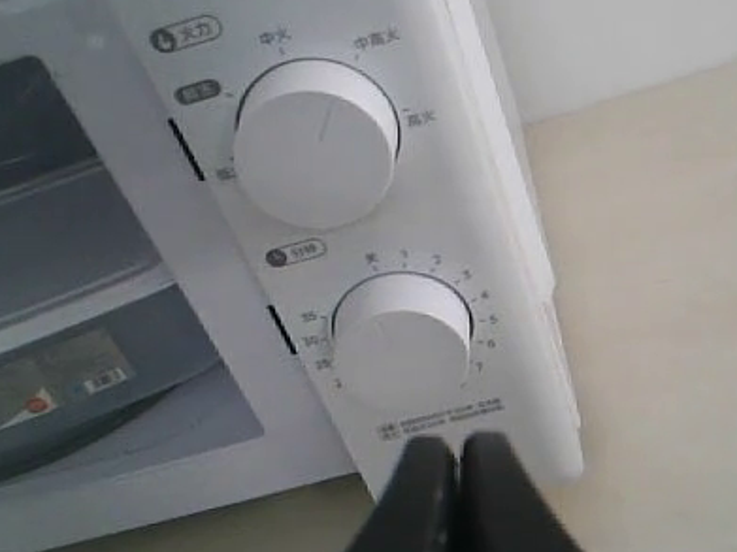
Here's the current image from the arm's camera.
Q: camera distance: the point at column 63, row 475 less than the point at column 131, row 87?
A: No.
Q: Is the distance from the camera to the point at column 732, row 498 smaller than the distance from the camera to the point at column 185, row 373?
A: Yes.
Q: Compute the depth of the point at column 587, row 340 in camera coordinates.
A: 0.444 m.
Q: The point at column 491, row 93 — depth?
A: 0.321 m.
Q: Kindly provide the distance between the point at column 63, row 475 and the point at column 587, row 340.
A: 0.244 m.
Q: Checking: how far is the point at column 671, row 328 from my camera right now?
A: 0.429 m.
